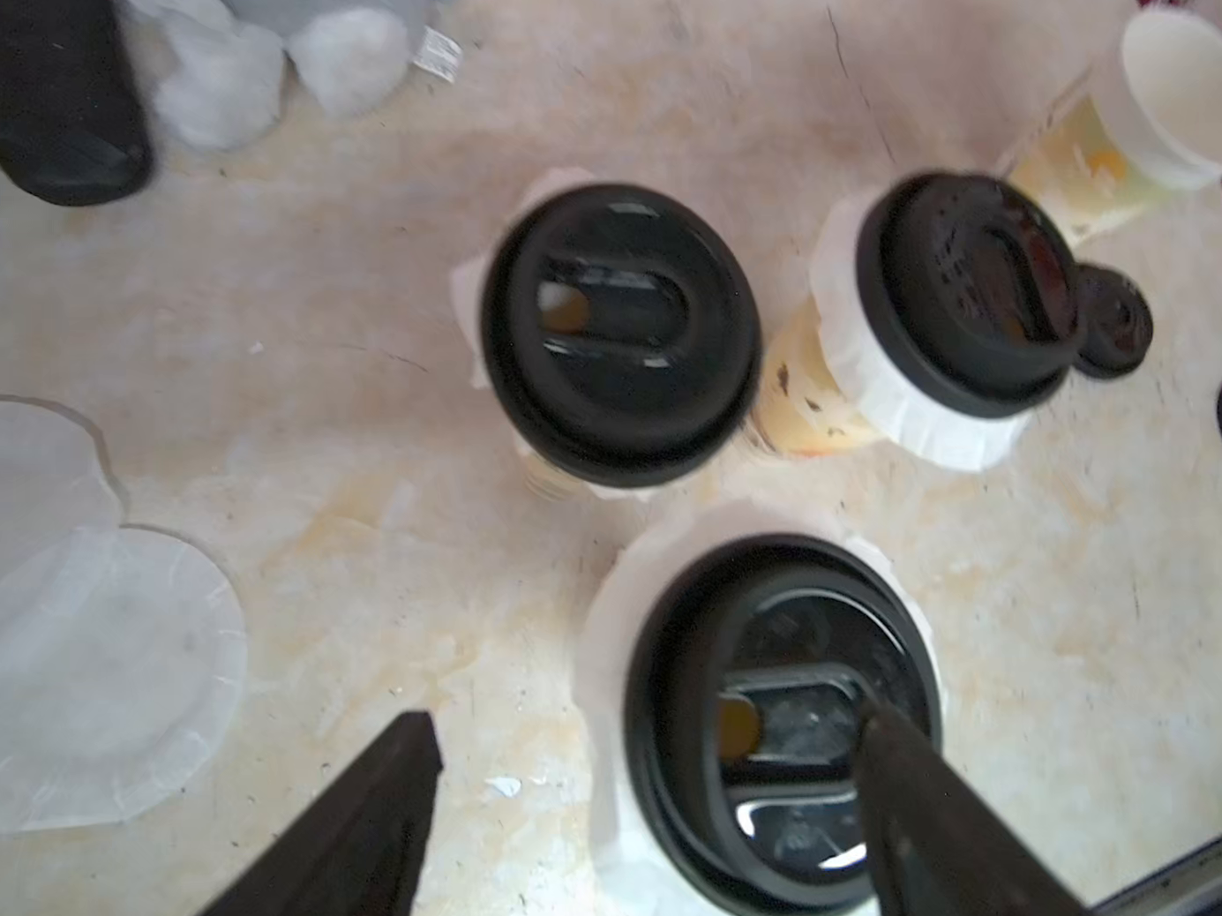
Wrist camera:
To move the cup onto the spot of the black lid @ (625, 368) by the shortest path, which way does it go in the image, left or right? Left
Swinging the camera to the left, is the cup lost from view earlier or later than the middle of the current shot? Earlier
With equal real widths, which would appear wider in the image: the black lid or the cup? The black lid
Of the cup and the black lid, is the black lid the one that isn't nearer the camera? No
